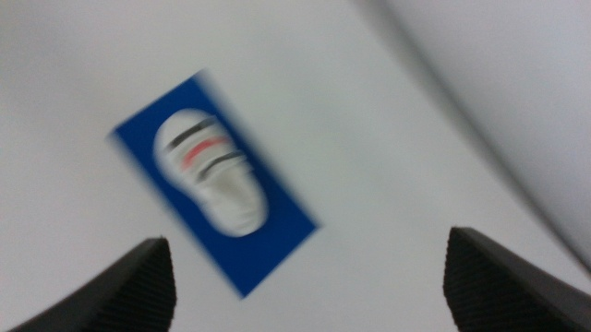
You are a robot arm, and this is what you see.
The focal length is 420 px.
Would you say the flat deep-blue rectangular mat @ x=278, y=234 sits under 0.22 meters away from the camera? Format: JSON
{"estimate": false}
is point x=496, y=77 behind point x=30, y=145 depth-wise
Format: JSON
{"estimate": true}
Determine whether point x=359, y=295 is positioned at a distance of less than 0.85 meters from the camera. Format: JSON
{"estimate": true}
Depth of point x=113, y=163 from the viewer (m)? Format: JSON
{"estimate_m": 0.365}
